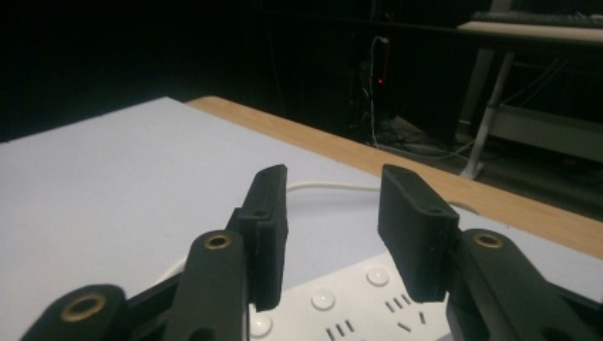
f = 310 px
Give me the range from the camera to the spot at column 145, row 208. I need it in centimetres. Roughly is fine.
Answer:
Approx. 32 centimetres
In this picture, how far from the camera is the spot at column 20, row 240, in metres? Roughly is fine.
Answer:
Approx. 0.28 metres
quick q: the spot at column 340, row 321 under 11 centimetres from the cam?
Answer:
No
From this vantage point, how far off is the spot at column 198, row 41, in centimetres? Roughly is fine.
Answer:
Approx. 110 centimetres
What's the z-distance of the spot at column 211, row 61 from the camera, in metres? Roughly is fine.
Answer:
Approx. 1.18 metres
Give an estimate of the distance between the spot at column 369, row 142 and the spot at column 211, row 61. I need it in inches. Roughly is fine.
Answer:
Approx. 43 inches
